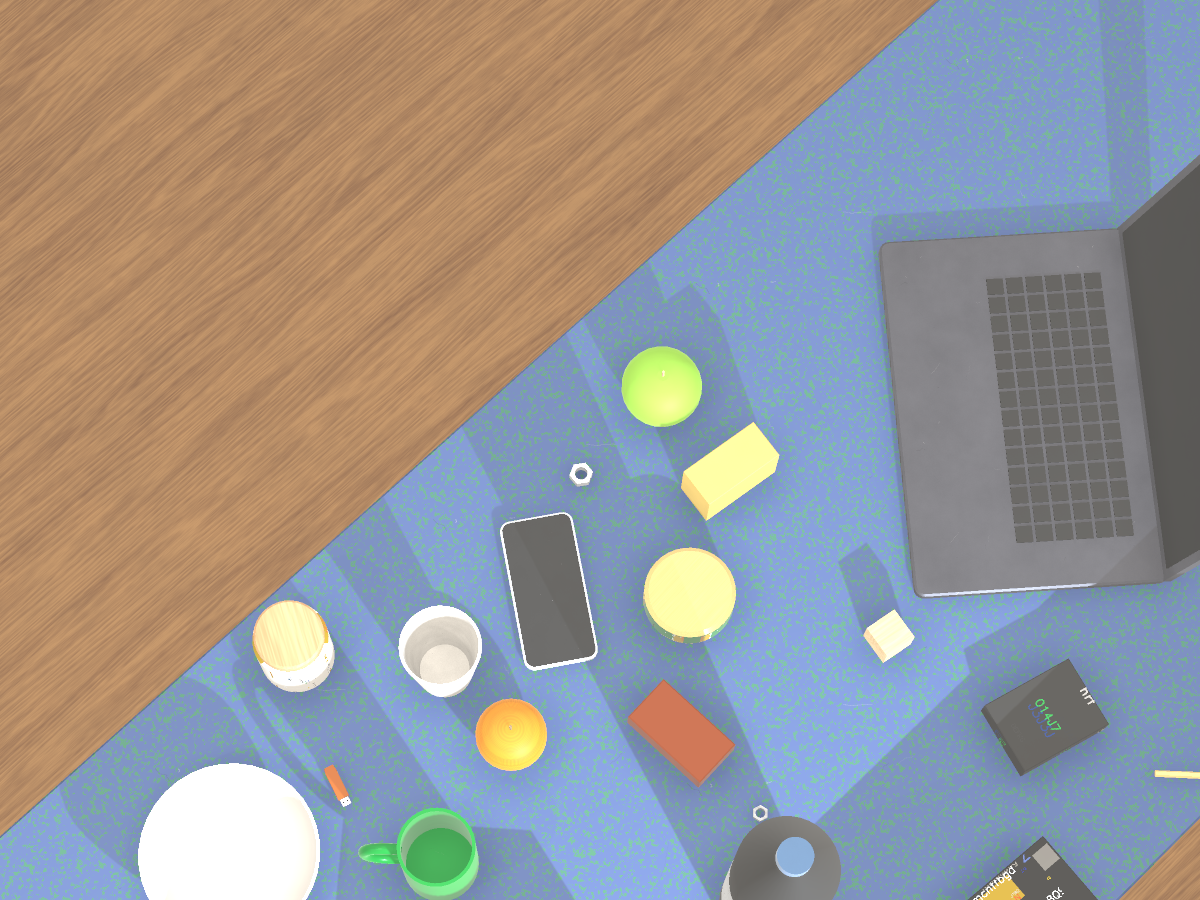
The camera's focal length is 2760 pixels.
Operator: Depth reading at the mug at pixel [431, 854]? (Unit: centimeters) Number only.
Robot: 251
Operator: Compute the depth of pixel [451, 868] in camera coordinates. (Unit: centimeters) Number only.
Robot: 250
Operator: Estimate the true distance between the mug at pixel [431, 854] and the block at pixel [681, 733]. (Unit: centimeters) Number only.
Robot: 25
Operator: The can at pixel [689, 595] is how far from pixel [1085, 338]? (Unit: centimeters) Number only.
Robot: 46
Operator: Estimate depth: the can at pixel [689, 595]. (Unit: centimeters) Number only.
Robot: 255
